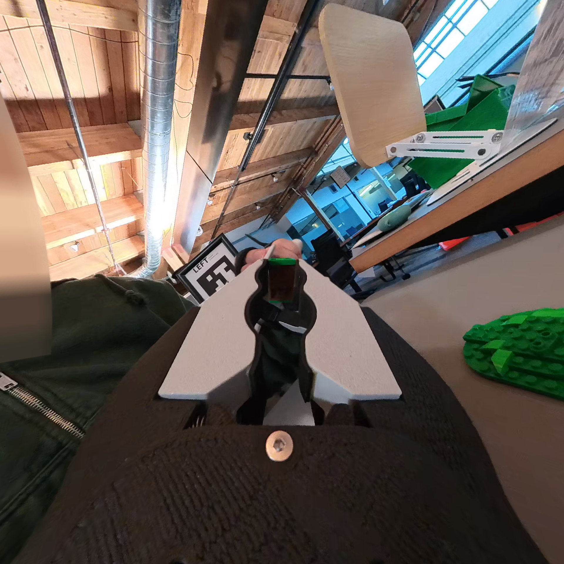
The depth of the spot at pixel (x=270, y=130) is 4.67 m.
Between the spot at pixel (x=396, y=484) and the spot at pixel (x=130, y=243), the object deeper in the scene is the spot at pixel (x=130, y=243).
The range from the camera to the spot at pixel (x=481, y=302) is 0.22 m.
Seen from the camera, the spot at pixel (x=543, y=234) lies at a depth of 0.24 m.
